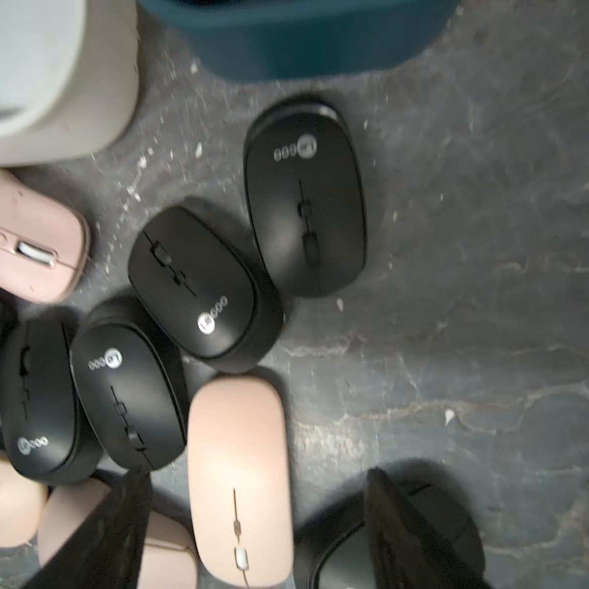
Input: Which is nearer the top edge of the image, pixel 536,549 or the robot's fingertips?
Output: The robot's fingertips
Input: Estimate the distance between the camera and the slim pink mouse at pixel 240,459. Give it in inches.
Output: 7.0 inches
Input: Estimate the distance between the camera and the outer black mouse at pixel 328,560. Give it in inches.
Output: 6.6 inches
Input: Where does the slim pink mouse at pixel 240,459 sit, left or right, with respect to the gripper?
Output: Left
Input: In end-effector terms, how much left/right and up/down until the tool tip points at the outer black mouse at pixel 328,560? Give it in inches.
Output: Right by 1.3 inches, down by 4.0 inches
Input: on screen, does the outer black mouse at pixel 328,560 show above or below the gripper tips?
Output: Below
